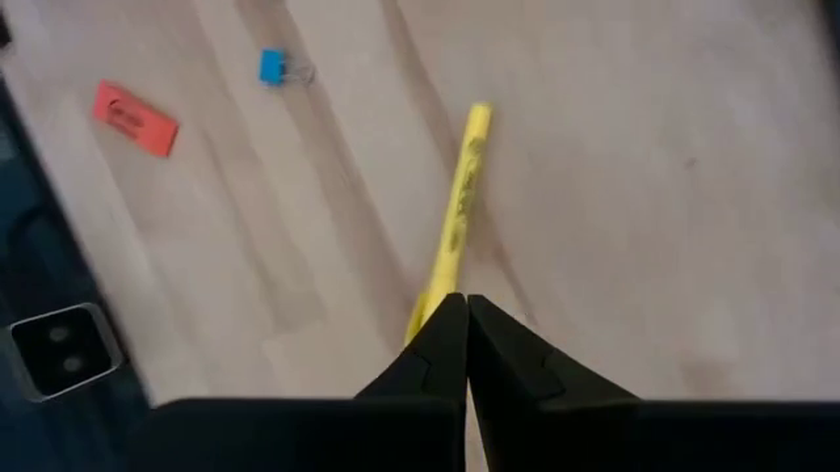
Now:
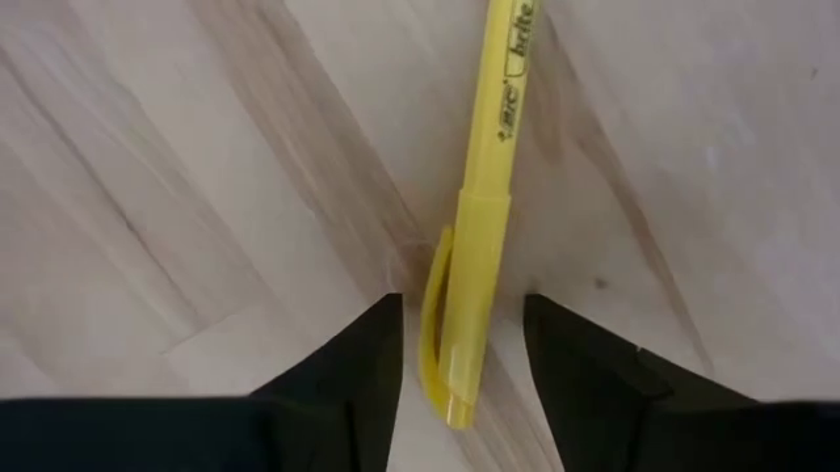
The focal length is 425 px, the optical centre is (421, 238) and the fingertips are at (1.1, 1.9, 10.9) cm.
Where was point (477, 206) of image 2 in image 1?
[438, 280]
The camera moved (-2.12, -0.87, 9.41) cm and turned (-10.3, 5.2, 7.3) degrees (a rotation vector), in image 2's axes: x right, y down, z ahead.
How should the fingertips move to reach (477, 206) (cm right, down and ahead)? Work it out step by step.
Same point in image 1: (438, 280)
Lens distortion: small
With the camera's turn undone = (438, 280) rotated by (10.3, -5.2, -7.3) degrees = (400, 204)
Disparity in x = 400 - 477 = -77 px
Pixels from centre = 400 - 421 = -21 px
Depth = (focal length * move right - pixels from centre * move ahead) / disparity = (425 * (-2.12) - (-21) * 9.41) / (-77) = (-901 - (-197.61)) / (-77) = -703.39 / (-77) = 9.1 cm
Right of the camera = (x - centre x) * depth / focal length = (477 - 421) * 9.1 / 425 = 1.2 cm
Down from the camera = (y - centre y) * depth / focal length = (206 - 238) * 9.1 / 425 = -0.7 cm
Offset = (right, down, depth) - fingertips = (1.2, -0.7, 9.1) - (1.1, 1.9, 10.9) = (0.1, -2.6, -1.8) cm
Between the fingers? no
